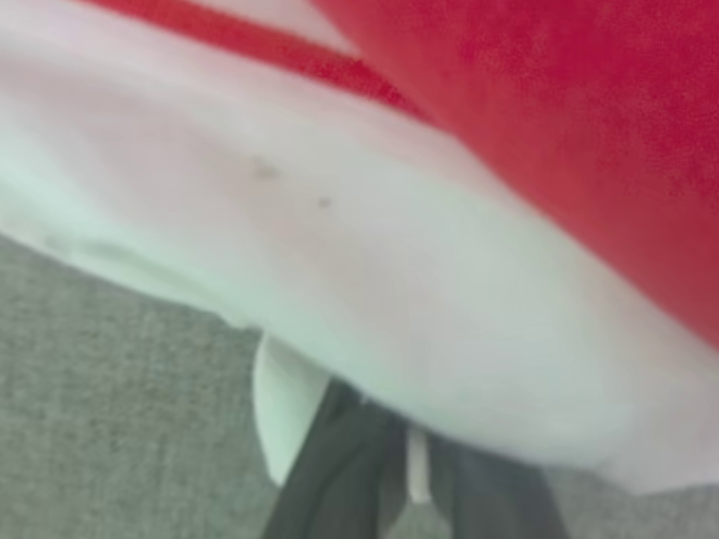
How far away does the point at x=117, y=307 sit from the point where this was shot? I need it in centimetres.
8.7 cm
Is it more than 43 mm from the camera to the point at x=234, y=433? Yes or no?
Yes
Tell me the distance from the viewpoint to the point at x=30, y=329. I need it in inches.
3.5 in
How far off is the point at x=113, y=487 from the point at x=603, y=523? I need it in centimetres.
6.3 cm
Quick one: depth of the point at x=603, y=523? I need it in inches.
3.5 in
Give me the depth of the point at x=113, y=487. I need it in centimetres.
9.5 cm
